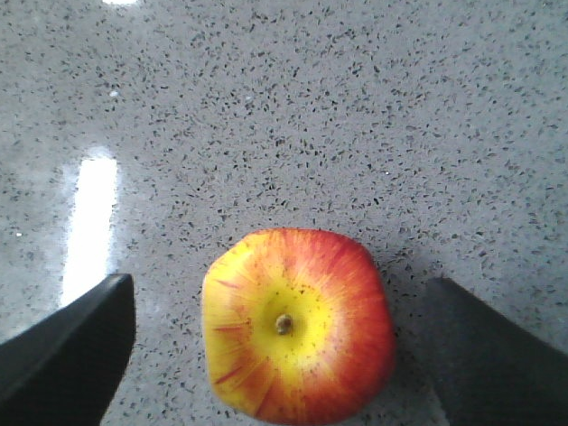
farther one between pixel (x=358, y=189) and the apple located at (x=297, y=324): Pixel (x=358, y=189).
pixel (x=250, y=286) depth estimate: 131 mm.
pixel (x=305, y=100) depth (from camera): 207 mm.
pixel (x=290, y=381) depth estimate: 126 mm.
